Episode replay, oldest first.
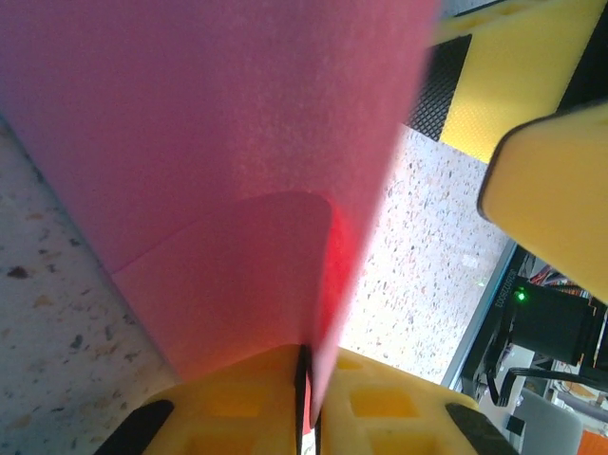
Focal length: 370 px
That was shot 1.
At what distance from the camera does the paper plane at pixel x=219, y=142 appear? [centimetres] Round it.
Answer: 8
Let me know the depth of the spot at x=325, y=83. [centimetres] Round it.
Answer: 9
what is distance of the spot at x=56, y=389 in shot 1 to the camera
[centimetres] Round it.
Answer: 6
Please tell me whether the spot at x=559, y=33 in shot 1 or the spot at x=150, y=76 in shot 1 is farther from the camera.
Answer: spot at x=559, y=33 in shot 1
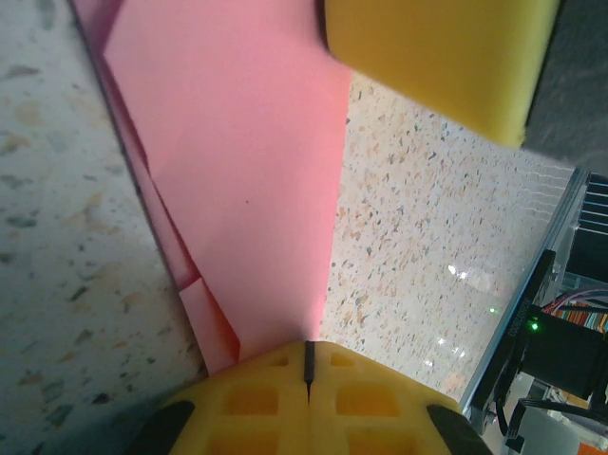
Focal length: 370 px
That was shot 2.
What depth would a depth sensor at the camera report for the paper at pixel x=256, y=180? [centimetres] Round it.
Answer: 7
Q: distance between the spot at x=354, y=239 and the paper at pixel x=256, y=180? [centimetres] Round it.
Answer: 4
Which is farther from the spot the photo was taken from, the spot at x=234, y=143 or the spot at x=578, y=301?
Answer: spot at x=578, y=301
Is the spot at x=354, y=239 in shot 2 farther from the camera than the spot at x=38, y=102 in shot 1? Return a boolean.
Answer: True
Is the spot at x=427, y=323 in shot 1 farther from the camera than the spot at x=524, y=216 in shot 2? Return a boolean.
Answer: False
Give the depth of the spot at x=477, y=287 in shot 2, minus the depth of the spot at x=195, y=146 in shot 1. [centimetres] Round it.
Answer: 15
